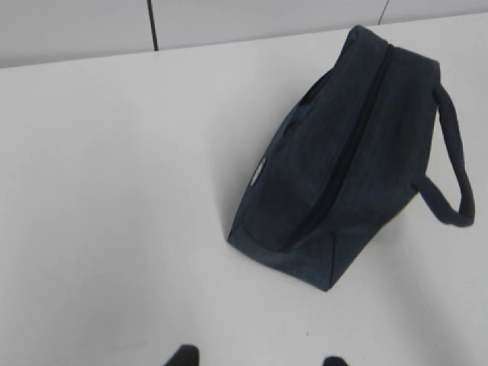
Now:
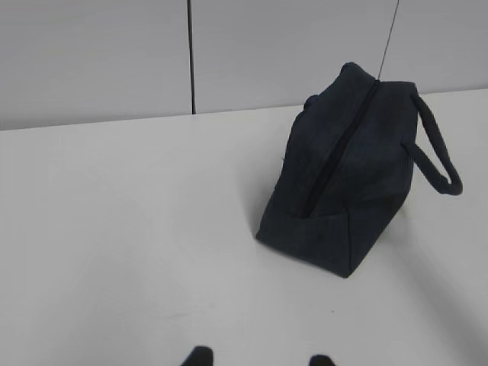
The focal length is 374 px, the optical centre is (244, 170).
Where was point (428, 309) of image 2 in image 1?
[405, 323]
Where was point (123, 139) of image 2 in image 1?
[68, 98]
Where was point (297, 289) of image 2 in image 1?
[273, 304]
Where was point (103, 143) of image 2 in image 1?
[44, 104]
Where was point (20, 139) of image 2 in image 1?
out of view
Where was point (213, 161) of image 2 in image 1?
[181, 132]
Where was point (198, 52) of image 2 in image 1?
out of view
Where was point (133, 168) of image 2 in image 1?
[84, 142]
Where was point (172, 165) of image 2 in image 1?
[132, 139]
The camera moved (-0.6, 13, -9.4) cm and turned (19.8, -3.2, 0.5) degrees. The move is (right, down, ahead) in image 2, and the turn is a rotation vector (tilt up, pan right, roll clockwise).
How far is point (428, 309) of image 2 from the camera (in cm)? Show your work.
Match in image 1: (405, 323)
Lens distortion: small
With the camera's turn undone = (405, 323) rotated by (-19.8, 3.2, -0.5) degrees = (477, 514)
Shift in y = 514 - 309 = 205 px
Pixels from centre = 514 - 170 = 344 px
Depth = (focal length * move down - pixels from centre * move ahead) / shift = (374 * 13 - 344 * (-9.4)) / 205 = (4862 - (-3233.6)) / 205 = 8095.6 / 205 = 39.5 cm
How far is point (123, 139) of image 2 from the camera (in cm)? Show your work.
Match in image 1: (68, 98)
Lens distortion: small
With the camera's turn undone = (68, 98) rotated by (-19.8, 3.2, -0.5) degrees = (94, 230)
Shift in y = 230 - 139 = 91 px
Pixels from centre = 230 - 170 = 60 px
Depth = (focal length * move down - pixels from centre * move ahead) / shift = (374 * 13 - 60 * (-9.4)) / 91 = (4862 - (-564)) / 91 = 5426 / 91 = 59.6 cm
